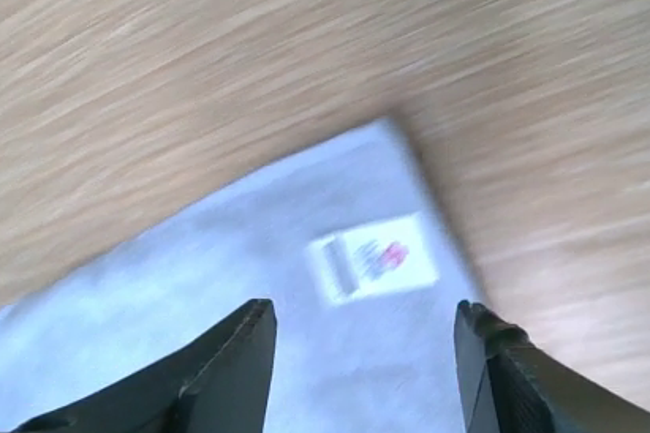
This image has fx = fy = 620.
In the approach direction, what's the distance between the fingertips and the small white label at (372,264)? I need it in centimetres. 7.9 centimetres forward.
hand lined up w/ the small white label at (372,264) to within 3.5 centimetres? no
